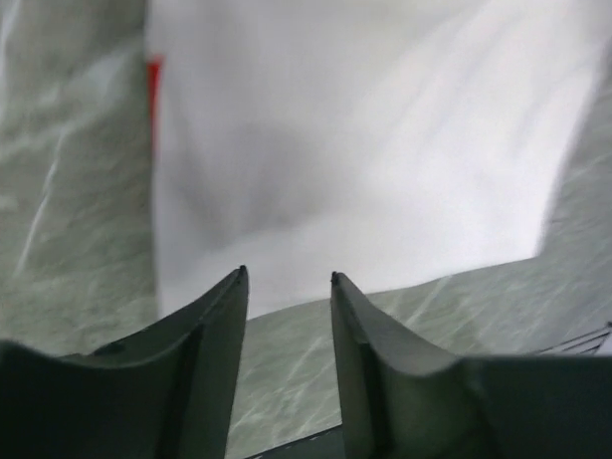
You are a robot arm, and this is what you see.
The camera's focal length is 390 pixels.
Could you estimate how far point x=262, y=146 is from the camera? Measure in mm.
167 millimeters
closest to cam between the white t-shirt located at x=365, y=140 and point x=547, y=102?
The white t-shirt located at x=365, y=140
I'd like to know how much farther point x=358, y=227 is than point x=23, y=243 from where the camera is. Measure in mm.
80 millimeters
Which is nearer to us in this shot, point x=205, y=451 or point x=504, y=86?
Point x=205, y=451
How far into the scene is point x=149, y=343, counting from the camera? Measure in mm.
78 millimeters
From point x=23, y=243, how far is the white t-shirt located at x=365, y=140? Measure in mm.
151 millimeters
